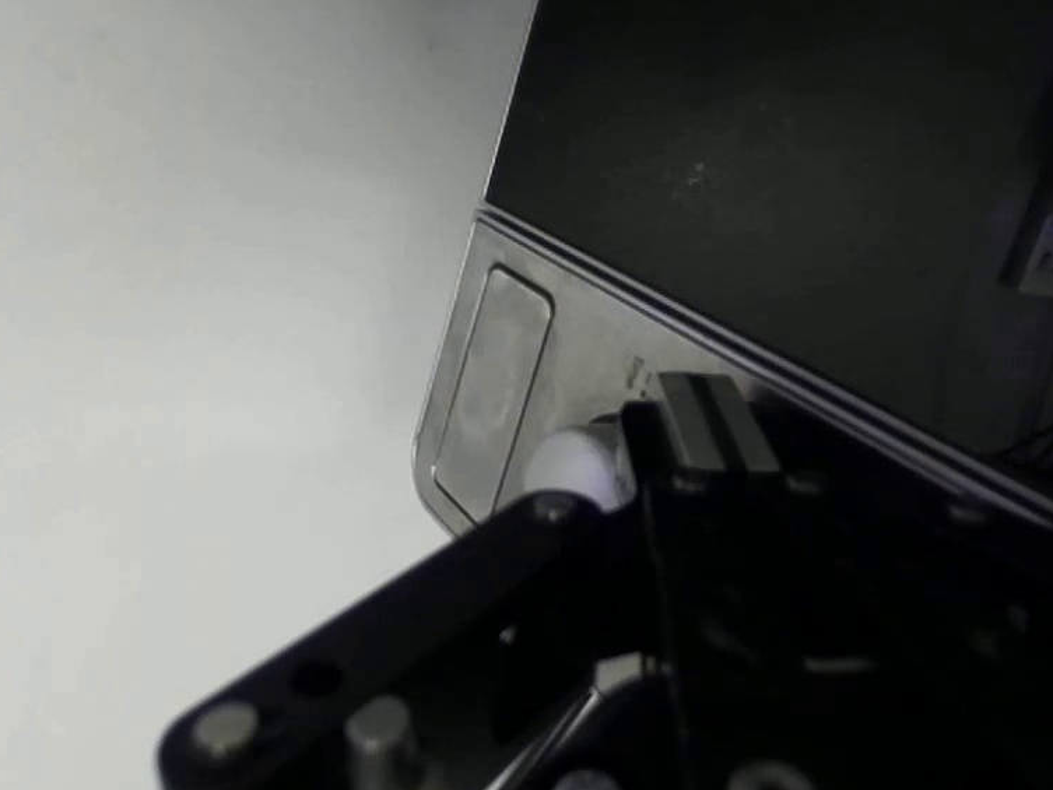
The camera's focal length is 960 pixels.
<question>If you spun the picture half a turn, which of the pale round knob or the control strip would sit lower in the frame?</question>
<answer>the control strip</answer>
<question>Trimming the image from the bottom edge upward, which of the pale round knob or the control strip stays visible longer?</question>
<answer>the control strip</answer>
